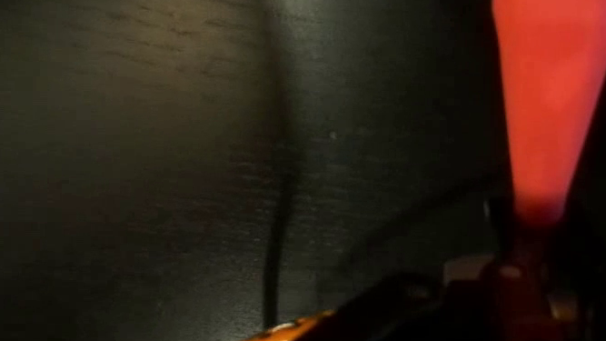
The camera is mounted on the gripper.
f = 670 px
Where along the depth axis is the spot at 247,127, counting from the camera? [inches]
11.4 in
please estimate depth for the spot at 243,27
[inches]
10.8 in
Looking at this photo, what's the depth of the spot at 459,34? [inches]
10.0 in
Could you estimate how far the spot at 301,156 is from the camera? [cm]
28.8 cm
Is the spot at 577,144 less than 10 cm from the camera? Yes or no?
no
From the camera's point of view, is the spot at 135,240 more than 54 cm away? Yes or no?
no
